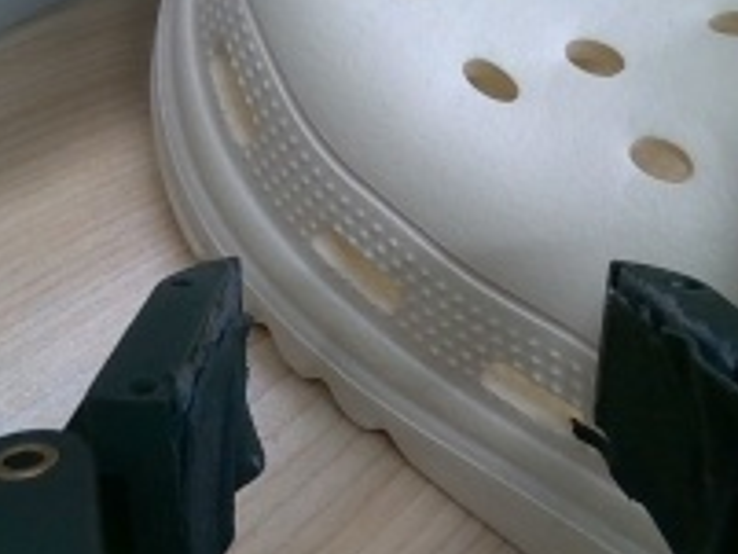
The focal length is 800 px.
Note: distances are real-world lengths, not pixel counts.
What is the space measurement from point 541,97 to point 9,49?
0.388ft

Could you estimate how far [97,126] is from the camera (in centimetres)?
17.1

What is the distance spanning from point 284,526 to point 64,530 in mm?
92

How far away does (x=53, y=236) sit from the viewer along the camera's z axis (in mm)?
159

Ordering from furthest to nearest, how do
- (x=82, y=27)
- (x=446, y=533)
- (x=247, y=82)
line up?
(x=82, y=27), (x=446, y=533), (x=247, y=82)

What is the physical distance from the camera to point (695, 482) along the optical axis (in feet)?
0.266

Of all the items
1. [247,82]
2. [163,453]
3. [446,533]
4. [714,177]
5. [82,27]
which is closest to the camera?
[163,453]

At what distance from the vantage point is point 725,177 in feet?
0.360

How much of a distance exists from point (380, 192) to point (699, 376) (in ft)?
0.196

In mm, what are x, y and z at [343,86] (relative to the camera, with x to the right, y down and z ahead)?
(-4, -30, 126)

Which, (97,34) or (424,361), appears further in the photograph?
(97,34)

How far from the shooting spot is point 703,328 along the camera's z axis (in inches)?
3.26

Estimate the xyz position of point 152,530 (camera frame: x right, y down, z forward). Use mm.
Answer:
(-21, 24, 75)

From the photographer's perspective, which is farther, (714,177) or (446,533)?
(446,533)

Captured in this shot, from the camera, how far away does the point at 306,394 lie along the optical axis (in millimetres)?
160

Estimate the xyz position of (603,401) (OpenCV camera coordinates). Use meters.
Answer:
(0.029, 0.016, 0.100)

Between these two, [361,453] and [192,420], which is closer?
[192,420]

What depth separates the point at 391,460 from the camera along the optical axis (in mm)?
159

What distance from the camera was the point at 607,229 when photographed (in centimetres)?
11.5

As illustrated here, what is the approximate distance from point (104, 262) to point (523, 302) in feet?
0.282

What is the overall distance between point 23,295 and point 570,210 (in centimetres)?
10.3

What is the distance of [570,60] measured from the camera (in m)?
0.127

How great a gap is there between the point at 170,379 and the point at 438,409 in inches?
2.82
